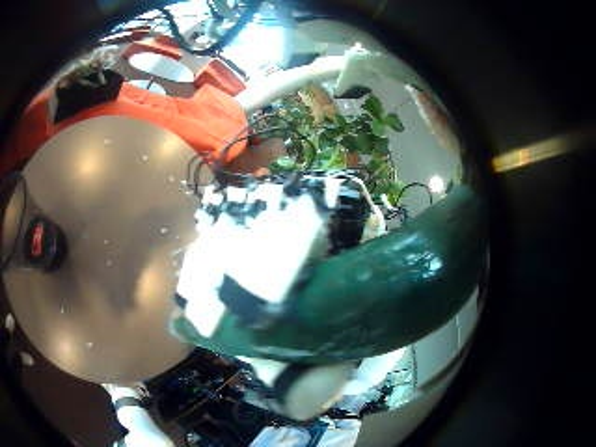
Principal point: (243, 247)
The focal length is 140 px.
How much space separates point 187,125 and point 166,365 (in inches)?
47.20

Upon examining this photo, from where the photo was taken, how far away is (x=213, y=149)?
0.875 metres

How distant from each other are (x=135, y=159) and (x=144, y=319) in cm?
50.4

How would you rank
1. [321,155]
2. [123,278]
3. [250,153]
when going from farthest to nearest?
1. [250,153]
2. [321,155]
3. [123,278]

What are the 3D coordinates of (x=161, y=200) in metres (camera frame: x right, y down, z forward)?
(-0.269, -0.159, 0.409)

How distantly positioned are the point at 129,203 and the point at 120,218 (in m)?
0.054

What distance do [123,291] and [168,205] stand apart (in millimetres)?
302

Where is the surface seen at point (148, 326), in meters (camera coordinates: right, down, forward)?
(-0.271, 0.229, 0.320)

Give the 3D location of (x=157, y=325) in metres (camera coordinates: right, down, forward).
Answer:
(-0.252, 0.230, 0.342)

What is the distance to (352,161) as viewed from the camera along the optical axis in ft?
5.504

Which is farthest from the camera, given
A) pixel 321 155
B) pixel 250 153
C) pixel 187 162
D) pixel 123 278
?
pixel 250 153

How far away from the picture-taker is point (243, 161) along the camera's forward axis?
2.282 meters

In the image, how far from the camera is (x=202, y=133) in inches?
29.38

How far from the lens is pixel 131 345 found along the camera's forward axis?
0.266m

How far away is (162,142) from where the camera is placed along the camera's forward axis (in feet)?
1.357

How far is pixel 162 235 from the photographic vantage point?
15.94 inches

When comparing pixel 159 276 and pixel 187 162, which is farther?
pixel 187 162

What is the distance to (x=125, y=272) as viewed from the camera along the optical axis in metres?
0.304

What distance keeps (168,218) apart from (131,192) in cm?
14.7

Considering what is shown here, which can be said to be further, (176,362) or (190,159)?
(190,159)

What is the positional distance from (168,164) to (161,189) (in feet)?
0.372

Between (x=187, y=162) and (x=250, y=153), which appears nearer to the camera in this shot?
(x=187, y=162)

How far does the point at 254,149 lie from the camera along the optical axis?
2722mm
